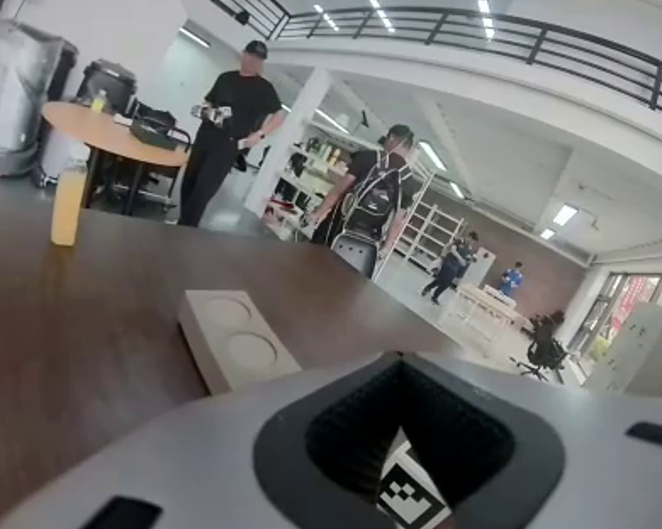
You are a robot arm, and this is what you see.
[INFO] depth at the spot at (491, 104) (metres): 1.61
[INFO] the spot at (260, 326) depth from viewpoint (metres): 0.46
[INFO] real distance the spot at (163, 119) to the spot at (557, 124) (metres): 3.94
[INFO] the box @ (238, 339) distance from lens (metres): 0.40
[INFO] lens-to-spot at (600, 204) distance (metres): 2.31
